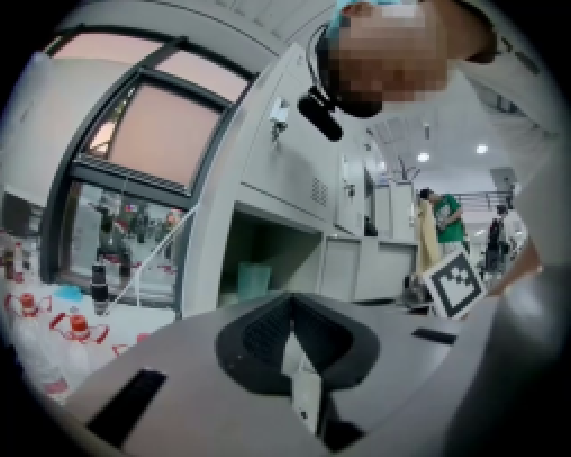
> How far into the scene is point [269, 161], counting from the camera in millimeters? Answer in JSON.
{"estimate_mm": 240}
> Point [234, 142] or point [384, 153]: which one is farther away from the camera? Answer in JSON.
{"estimate": "point [384, 153]"}
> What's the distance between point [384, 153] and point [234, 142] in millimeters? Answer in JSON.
{"estimate_mm": 6480}
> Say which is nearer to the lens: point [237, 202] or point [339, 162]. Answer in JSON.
{"estimate": "point [237, 202]"}
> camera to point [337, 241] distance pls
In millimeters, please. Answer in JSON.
{"estimate_mm": 338}
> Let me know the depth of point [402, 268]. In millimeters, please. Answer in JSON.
{"estimate_mm": 267}
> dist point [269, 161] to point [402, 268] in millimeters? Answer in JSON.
{"estimate_mm": 395}
